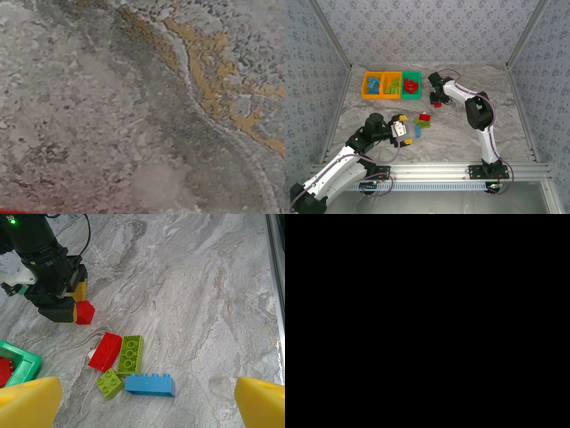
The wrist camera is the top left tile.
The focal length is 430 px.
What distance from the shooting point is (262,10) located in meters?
0.106

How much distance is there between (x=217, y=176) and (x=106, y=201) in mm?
29

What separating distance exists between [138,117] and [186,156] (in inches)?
0.61

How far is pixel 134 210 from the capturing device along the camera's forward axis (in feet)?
0.368

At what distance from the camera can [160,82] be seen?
0.107 metres

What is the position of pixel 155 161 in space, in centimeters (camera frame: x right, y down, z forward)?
(0.3, 1.4, 11.0)

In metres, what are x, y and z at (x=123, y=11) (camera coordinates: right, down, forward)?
(-0.005, -0.022, 0.102)

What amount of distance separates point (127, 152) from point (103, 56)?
0.081 ft

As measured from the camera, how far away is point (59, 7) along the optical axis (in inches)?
3.95

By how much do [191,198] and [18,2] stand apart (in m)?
0.065

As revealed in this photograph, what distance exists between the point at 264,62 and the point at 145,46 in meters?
0.029

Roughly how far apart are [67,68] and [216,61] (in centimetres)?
3.6

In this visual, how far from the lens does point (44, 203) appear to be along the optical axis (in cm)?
10.9

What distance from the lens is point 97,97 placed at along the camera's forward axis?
0.346 feet

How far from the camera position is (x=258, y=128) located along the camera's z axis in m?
0.111

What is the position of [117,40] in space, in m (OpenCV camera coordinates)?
(-0.006, -0.016, 0.103)

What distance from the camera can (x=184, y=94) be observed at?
10.8 centimetres

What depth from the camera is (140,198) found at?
11.2 centimetres
